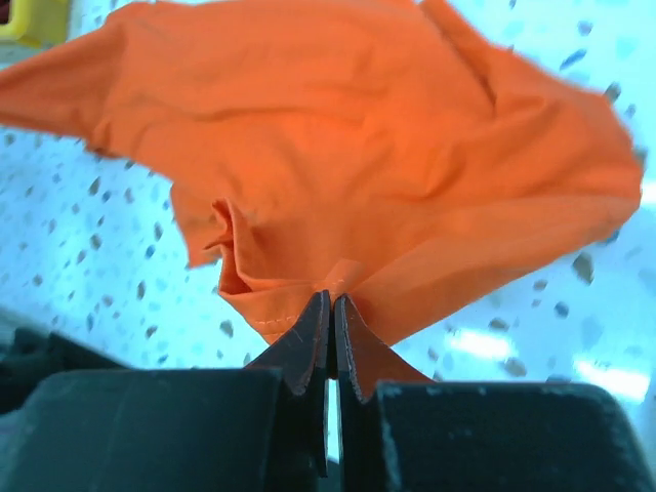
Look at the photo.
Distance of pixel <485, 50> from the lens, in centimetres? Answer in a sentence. Along the camera's viewing axis, pixel <485, 50> is 26.6 centimetres out.
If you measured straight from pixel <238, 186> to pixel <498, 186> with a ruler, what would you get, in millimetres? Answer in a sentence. The Euclidean distance from pixel <238, 186> to pixel <498, 186> measures 218 millimetres.
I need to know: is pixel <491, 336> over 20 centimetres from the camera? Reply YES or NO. YES
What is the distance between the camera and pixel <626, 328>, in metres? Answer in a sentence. Measured from the camera, pixel <626, 328> is 0.252 metres away.
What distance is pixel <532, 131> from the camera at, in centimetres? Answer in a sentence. Seen from the camera, pixel <532, 131> lies at a depth of 24.6 centimetres.
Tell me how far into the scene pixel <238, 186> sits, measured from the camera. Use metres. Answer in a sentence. The depth of pixel <238, 186> is 0.361 metres.
